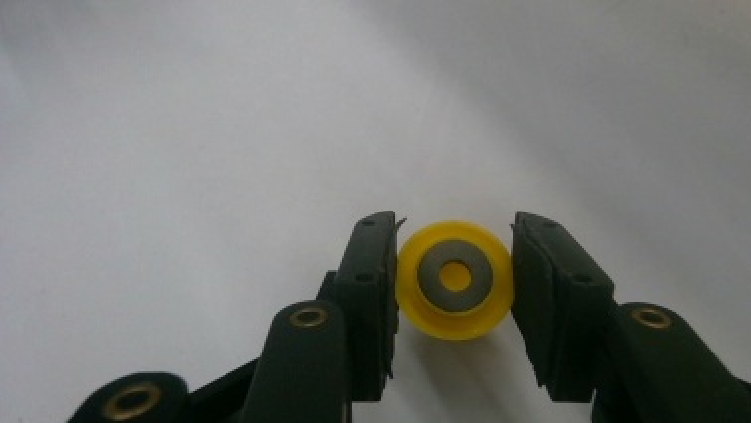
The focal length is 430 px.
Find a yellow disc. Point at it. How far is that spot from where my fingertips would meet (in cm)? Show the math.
Where the fingertips would meet: at (454, 263), depth ≈ 11.2 cm
Yellow disc: at (453, 290), depth ≈ 8.6 cm
Ahead = object depth - fingertip depth = 8.6 - 11.2 = -2.6 cm
Right of the fingertips ≈ -0.2 cm
Down from the fingertips ≈ 0.4 cm
Straight-line distance = sqrt(ahead^2 + right^2 + down^2) = sqrt((-2.6)^2 + (-0.2)^2 + 0.4^2) = 2.6 cm
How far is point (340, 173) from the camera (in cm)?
14.9
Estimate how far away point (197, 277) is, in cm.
13.2
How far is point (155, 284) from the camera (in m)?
0.131
